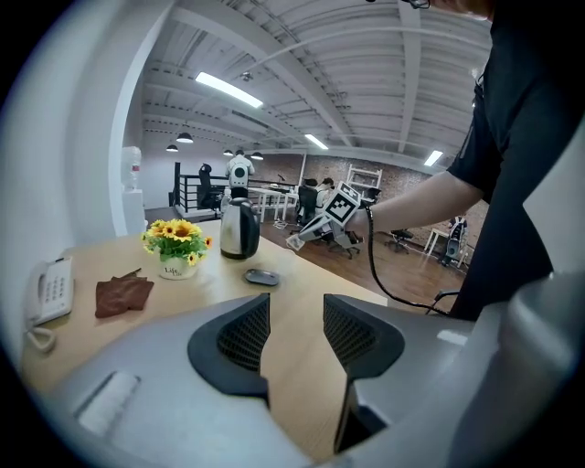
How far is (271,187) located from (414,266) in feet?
13.171

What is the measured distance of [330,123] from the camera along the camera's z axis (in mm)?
2721

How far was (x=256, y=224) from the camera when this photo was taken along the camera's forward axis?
446 millimetres

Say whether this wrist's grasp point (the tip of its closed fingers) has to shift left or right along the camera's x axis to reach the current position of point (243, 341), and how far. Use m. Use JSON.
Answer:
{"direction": "left", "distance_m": 0.037}

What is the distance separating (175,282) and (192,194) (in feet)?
11.825

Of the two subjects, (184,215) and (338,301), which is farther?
(184,215)

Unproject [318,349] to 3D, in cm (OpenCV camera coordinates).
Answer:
(5.3, 25.7, 24.2)

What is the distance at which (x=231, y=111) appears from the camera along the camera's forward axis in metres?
2.835

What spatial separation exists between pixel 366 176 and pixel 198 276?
195.85 inches

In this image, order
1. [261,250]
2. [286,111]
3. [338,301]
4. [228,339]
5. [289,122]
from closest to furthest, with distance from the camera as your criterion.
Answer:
1. [228,339]
2. [338,301]
3. [261,250]
4. [286,111]
5. [289,122]

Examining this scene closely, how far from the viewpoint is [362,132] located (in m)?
3.248

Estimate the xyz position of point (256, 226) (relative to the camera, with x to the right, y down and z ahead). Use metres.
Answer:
(-0.124, -0.016, 0.448)

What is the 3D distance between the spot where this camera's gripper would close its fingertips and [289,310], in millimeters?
275

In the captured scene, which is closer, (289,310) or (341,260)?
(289,310)

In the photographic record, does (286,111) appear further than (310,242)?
Yes

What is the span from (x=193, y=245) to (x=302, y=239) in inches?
11.97

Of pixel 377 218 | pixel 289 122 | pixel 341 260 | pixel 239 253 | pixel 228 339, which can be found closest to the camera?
pixel 228 339

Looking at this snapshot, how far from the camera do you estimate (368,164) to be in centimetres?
401.8

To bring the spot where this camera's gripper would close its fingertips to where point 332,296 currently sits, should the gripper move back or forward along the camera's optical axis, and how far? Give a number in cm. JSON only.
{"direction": "back", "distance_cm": 1.8}

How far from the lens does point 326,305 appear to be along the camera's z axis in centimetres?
9.1

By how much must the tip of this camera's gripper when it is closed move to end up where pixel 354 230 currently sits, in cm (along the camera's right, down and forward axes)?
(14.3, -5.4, 22.0)

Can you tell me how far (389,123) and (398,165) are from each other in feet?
5.453

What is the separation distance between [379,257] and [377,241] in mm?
1124

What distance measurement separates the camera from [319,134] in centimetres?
383.4

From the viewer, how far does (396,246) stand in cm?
326.9

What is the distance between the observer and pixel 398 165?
11.545 feet

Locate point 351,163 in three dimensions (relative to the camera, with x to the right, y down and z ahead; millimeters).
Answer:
(1965, -2324, 4258)
